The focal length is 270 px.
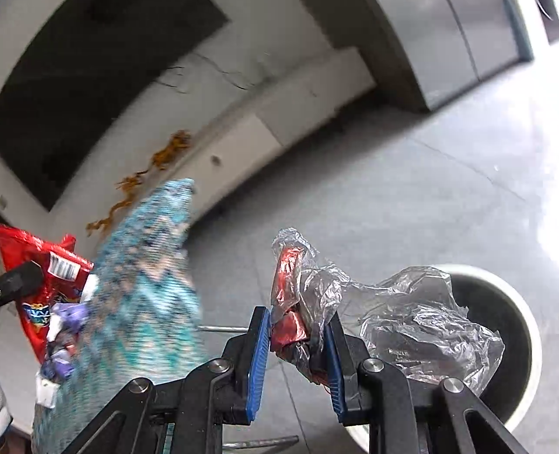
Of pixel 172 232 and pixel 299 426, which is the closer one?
pixel 172 232

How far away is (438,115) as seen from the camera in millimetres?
935

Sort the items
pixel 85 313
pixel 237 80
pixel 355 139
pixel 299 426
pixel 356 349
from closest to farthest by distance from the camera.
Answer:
pixel 356 349 → pixel 85 313 → pixel 299 426 → pixel 355 139 → pixel 237 80

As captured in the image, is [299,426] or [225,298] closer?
[299,426]

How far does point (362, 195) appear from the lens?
2.913 ft

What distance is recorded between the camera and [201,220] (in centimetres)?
146.7

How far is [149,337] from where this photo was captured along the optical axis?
218 mm

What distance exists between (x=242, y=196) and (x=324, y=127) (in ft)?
1.878

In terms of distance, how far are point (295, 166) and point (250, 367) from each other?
128.4 centimetres

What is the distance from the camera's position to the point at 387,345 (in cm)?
11.3

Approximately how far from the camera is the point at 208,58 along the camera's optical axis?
118.5 centimetres

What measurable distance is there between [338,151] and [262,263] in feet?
2.008

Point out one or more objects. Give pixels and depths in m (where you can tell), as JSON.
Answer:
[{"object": "round white bin", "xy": [532, 336]}, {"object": "clear plastic bag", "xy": [421, 327]}, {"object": "red wrapper", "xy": [286, 266], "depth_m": 0.131}]

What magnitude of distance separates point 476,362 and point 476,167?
0.805 meters

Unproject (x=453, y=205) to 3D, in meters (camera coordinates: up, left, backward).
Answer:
(0.068, -0.483, -0.635)

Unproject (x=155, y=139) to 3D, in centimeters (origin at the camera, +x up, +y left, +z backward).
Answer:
(50.0, 70.0, -134.0)

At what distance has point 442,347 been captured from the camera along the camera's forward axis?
0.337 feet

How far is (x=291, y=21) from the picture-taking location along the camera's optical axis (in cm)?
116.2
